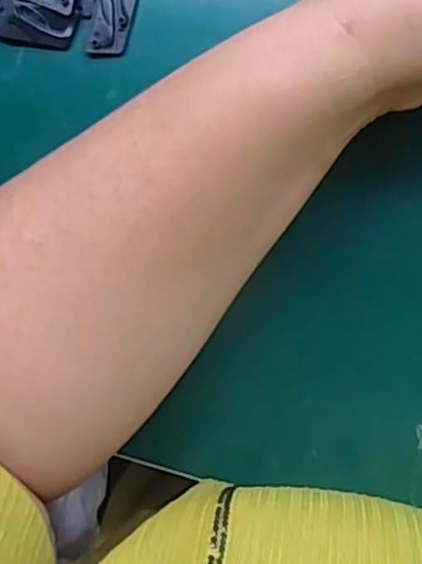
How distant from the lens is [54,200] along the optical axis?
0.679 ft

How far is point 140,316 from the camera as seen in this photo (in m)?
0.215

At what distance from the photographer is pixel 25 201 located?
0.693 ft

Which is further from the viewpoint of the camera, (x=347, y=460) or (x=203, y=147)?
(x=347, y=460)

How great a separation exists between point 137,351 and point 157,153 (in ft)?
0.218

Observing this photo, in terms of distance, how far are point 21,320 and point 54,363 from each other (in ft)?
0.055

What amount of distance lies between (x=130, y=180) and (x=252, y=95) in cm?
4.5

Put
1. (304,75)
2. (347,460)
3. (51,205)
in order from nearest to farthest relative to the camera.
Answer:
(304,75), (51,205), (347,460)

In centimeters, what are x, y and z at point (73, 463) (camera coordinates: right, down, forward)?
(-4.8, 6.3, 23.9)

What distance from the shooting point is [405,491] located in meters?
0.263

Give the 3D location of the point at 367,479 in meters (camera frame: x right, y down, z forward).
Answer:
(0.062, 0.078, 0.267)

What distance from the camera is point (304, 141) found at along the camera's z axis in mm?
197

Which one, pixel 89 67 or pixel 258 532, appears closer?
pixel 258 532

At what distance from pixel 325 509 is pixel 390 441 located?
0.067 metres

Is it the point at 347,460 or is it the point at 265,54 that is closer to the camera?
the point at 265,54

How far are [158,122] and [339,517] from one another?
0.130m

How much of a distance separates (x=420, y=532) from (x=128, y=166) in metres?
0.140

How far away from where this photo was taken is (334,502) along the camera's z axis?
21.1 centimetres

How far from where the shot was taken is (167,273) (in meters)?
0.212

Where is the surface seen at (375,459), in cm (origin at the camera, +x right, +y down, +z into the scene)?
(6.5, 7.0, 26.6)

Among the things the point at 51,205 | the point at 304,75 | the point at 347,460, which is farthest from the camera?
the point at 347,460

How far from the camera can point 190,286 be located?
0.729ft

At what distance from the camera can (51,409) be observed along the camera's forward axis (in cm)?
21.4
